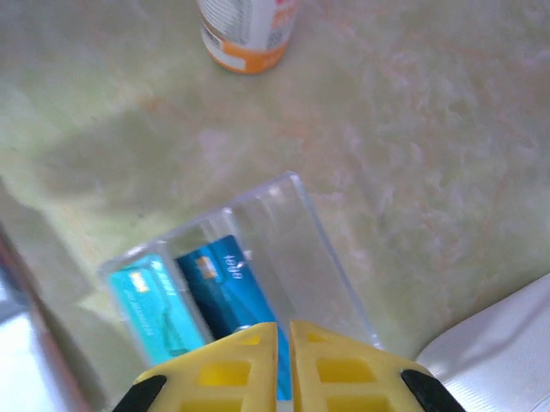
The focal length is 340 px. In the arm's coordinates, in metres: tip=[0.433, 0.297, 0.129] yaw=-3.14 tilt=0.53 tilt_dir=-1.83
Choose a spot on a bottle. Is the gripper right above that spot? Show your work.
Bottle: at (250, 35)
Where the gripper would land: (263, 295)
Offset right in the picture ≈ -0.005 m
Offset up in the picture ≈ 0.124 m
Picture right, in the arm's axes = (cos(yaw), sin(yaw)) = (cos(-3.14), sin(-3.14)) = (-1.000, -0.002)
Picture up, in the arm's axes = (-sin(yaw), cos(yaw)) = (0.002, -1.000)
Move = offset right × picture right + offset up × picture up = -0.005 × (-1.000, -0.002) + 0.124 × (0.002, -1.000) = (0.005, -0.124) m
Target = tip + move = (0.433, 0.297) + (0.005, -0.124) = (0.438, 0.173) m
Distance to move = √(0.005² + (-0.124)²) = 0.124 m
Lined up (within 0.02 m)? 0.124 ≥ 0.02, so no
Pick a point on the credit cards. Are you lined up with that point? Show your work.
Credit cards: at (159, 310)
Where the gripper would land: (263, 295)
Offset right in the picture ≈ -0.051 m
Offset up in the picture ≈ -0.009 m
Picture right, in the arm's axes = (cos(yaw), sin(yaw)) = (cos(-3.14), sin(-3.14)) = (-1.000, -0.002)
Picture up, in the arm's axes = (-sin(yaw), cos(yaw)) = (0.002, -1.000)
Move = offset right × picture right + offset up × picture up = -0.051 × (-1.000, -0.002) + (-0.009) × (0.002, -1.000) = (0.051, 0.009) m
Target = tip + move = (0.433, 0.297) + (0.051, 0.009) = (0.484, 0.306) m
Distance to move = √(0.051² + 0.009²) = 0.052 m
Lined up (within 0.02 m)? 0.052 ≥ 0.02, so no
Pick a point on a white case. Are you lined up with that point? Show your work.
White case: at (507, 352)
Where the gripper would land: (263, 295)
Offset right in the picture ≈ 0.130 m
Offset up in the picture ≈ -0.037 m
Picture right, in the arm's axes = (cos(yaw), sin(yaw)) = (cos(-3.14), sin(-3.14)) = (-1.000, -0.002)
Picture up, in the arm's axes = (-sin(yaw), cos(yaw)) = (0.002, -1.000)
Move = offset right × picture right + offset up × picture up = 0.130 × (-1.000, -0.002) + (-0.037) × (0.002, -1.000) = (-0.130, 0.037) m
Target = tip + move = (0.433, 0.297) + (-0.130, 0.037) = (0.303, 0.334) m
Distance to move = √((-0.130)² + 0.037²) = 0.135 m
Lined up (within 0.02 m)? 0.135 ≥ 0.02, so no
